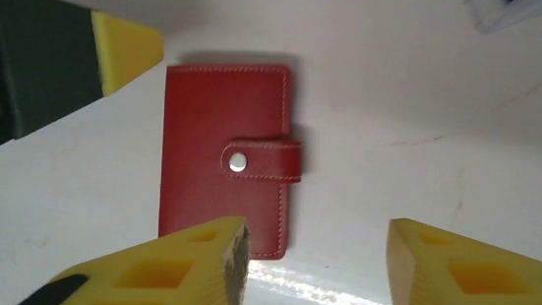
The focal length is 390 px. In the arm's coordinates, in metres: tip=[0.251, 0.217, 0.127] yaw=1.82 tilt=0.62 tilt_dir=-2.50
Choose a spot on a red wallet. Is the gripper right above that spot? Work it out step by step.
Red wallet: at (230, 155)
Where the gripper would land: (373, 184)
Error right in the picture ≈ -0.074 m
Error up in the picture ≈ 0.014 m
Picture right, in the arm's axes = (cos(yaw), sin(yaw)) = (cos(1.82), sin(1.82)) = (-0.247, 0.969)
Picture up, in the arm's axes = (-sin(yaw), cos(yaw)) = (-0.969, -0.247)
Move = error right * picture right + error up * picture up = -0.074 * (-0.247, 0.969) + 0.014 * (-0.969, -0.247) = (0.005, -0.075) m
Target = tip + move = (0.251, 0.217) + (0.005, -0.075) = (0.256, 0.142) m
Distance to move = sqrt(0.005^2 + (-0.075)^2) = 0.075 m
Lined up (within 0.02 m)? 0.075 >= 0.02, so no
